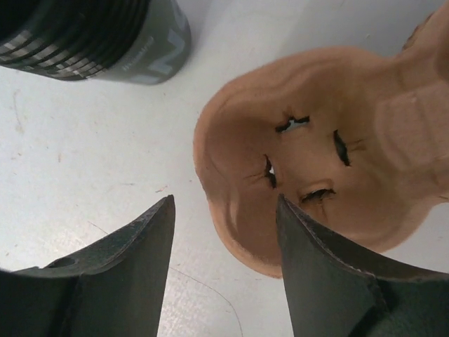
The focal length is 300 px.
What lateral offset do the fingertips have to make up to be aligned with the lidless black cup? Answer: 6.1 cm left.
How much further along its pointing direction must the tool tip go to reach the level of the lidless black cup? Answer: 3.2 cm.
